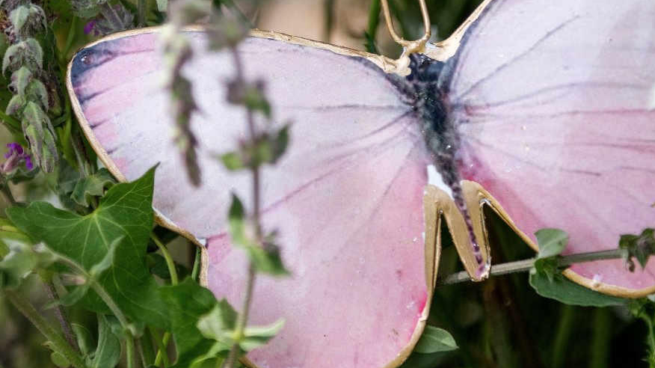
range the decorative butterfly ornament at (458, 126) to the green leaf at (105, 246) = 0.054 m
